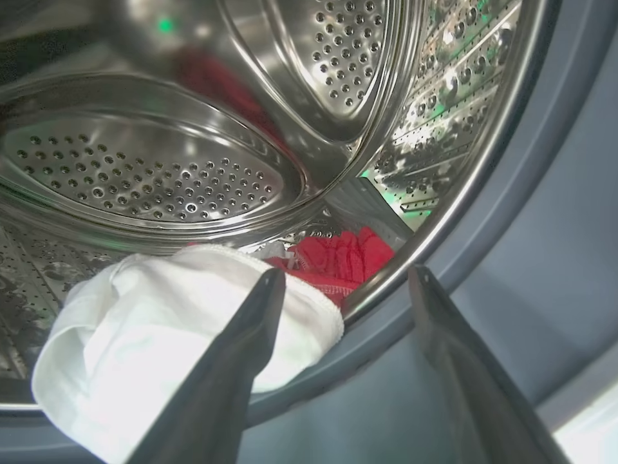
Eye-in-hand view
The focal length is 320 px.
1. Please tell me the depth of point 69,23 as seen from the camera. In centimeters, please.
Its depth is about 29.0cm.
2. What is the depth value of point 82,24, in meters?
0.294m from the camera.
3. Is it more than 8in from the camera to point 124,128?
yes
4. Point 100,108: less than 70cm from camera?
yes
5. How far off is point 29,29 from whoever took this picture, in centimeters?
Looks like 28.1cm.
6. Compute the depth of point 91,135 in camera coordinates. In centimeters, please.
Looks like 35.8cm.
